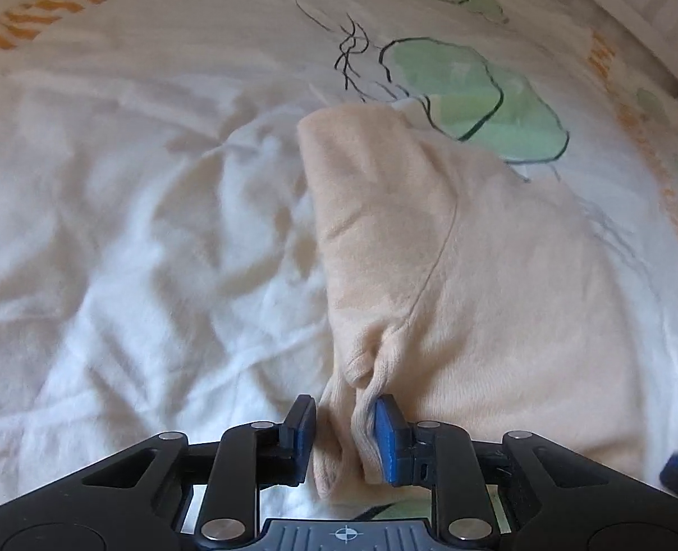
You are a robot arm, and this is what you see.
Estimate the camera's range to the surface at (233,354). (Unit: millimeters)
roughly 159 millimeters
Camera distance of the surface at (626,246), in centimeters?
roughly 33.0 centimeters
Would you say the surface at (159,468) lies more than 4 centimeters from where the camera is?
yes
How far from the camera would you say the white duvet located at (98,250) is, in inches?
roughly 6.3 inches
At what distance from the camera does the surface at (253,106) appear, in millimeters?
roughly 247 millimeters
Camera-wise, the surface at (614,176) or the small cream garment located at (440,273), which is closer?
the small cream garment located at (440,273)
